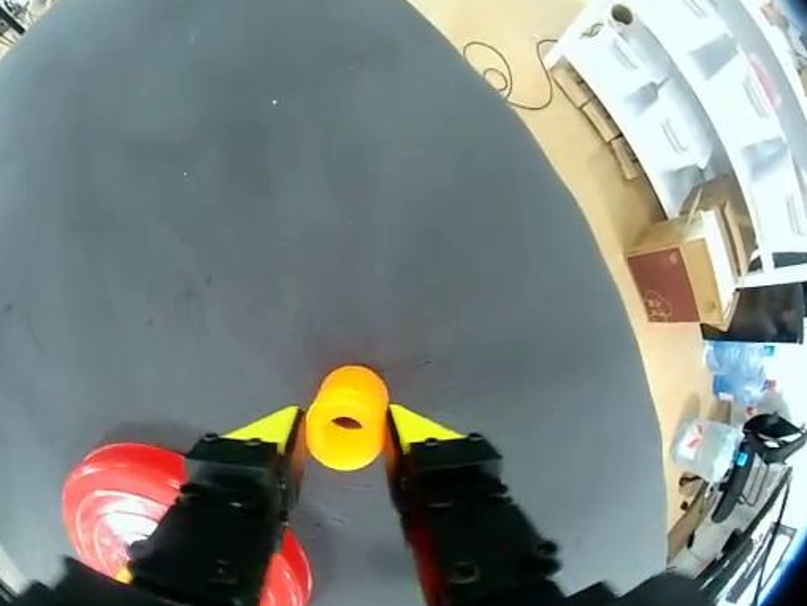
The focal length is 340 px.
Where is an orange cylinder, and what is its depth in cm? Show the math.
Position in the image: (348, 414)
Edge pixels: (306, 418), (386, 418)
Size in the image = 386 - 306 = 80 px
Actual size ≈ 2.6 cm
Distance from the camera = focal length * actual size / size in the image = 340 * 2.6 / 80 = 11.1 cm
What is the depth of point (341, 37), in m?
0.162
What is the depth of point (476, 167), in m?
0.161
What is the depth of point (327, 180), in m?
0.158
